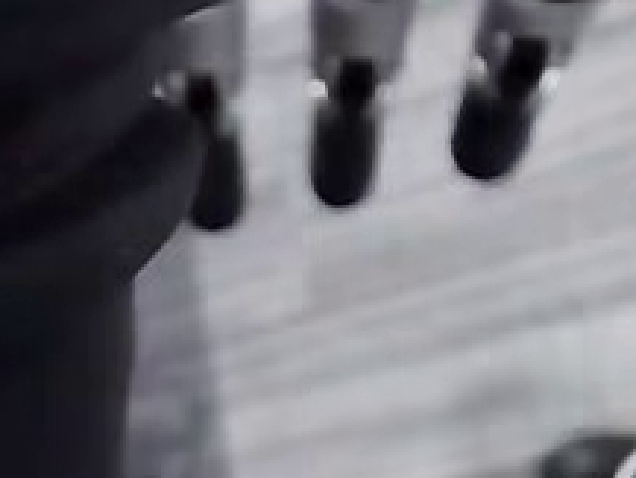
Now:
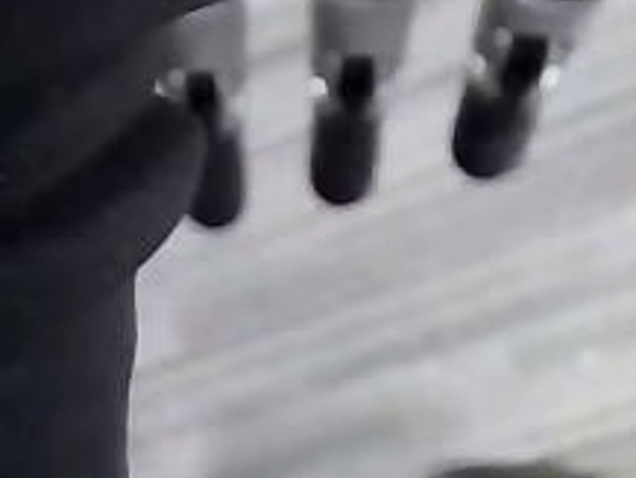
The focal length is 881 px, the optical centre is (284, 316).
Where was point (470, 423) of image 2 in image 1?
[607, 391]
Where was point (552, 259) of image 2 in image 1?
out of view
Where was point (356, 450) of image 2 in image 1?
[484, 411]
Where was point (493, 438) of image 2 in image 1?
[631, 407]
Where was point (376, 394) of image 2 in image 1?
[509, 356]
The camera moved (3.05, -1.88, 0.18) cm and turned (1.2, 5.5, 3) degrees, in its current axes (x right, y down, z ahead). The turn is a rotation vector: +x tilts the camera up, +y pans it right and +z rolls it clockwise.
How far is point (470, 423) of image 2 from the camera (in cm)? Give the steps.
In image 1: (607, 391)
Lens distortion: small
With the camera's turn undone = (607, 391) rotated by (-1.2, -5.5, -3) degrees = (518, 393)
Parallax in x = 518 - 470 = 48 px
Pixels from centre = 518 - 284 = 234 px
Depth = (focal length · move right - pixels from centre · move ahead) / parallax = (881 · 3.05 - 234 · 0.18) / 48 = (2687.05 - 42.12) / 48 = 2644.93 / 48 = 55.1 cm
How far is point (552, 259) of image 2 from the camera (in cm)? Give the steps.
In image 1: out of view, so can't triangulate
Estimated depth ≈ 55.7 cm
